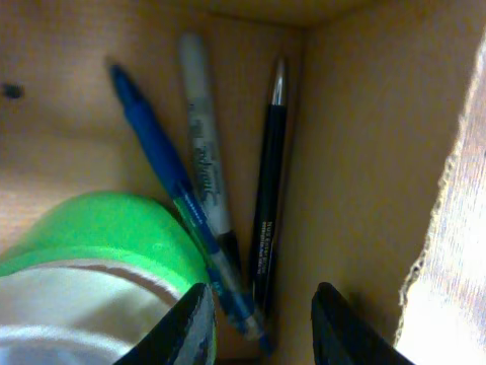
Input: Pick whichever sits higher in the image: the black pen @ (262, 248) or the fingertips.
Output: The black pen @ (262, 248)
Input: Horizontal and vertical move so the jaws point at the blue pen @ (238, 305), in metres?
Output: 0.015 left, 0.056 down
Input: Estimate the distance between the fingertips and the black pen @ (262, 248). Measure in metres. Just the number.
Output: 0.071
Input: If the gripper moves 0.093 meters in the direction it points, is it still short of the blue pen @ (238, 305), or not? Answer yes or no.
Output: No
